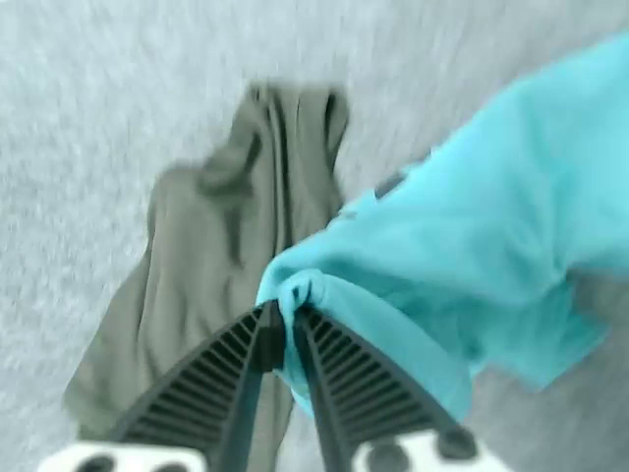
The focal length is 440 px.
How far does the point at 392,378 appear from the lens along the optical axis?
0.10 meters

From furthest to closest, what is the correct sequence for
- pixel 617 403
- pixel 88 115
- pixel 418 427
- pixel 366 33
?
pixel 88 115 → pixel 366 33 → pixel 617 403 → pixel 418 427

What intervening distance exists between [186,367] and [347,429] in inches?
1.48

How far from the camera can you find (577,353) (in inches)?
9.34

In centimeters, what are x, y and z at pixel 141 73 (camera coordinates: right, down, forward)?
(-14.3, -13.6, 37.0)

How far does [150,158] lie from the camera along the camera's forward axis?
0.35 metres

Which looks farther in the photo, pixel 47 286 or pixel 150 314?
pixel 47 286

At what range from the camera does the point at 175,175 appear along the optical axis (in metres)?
0.30

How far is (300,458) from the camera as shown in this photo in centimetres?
27.3

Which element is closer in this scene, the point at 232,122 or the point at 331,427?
the point at 331,427

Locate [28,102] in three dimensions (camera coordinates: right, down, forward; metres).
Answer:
(-0.253, -0.119, 0.395)

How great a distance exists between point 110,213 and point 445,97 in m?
0.26

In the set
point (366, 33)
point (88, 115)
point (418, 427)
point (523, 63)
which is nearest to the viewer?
point (418, 427)

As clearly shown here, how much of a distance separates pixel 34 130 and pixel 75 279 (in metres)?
0.14

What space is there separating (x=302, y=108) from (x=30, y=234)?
0.25m

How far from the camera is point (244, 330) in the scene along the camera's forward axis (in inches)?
4.54

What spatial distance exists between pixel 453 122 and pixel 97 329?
286mm

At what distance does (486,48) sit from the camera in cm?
30.1

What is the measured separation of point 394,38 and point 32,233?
0.32m

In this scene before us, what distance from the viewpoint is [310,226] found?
293 mm

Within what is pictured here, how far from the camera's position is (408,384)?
3.62 inches

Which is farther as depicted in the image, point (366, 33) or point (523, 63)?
point (366, 33)

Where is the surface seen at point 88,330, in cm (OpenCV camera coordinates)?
(-16.6, 6.9, 33.0)
